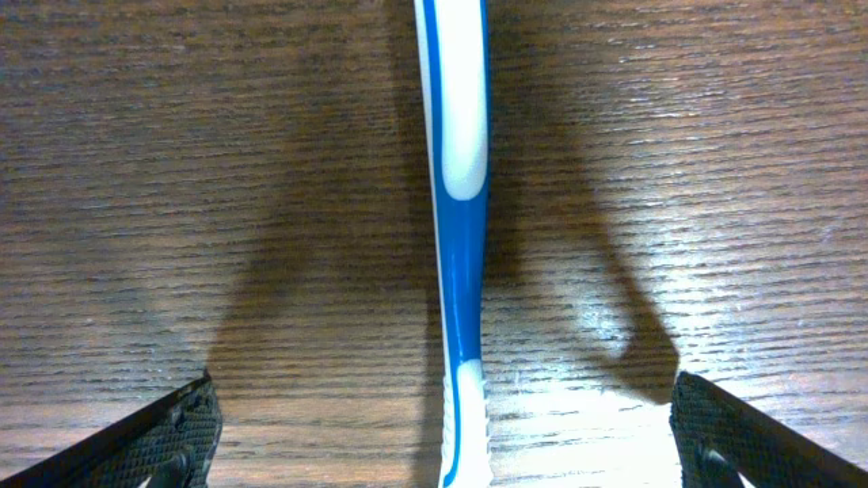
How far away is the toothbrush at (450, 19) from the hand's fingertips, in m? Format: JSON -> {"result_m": 0.074}
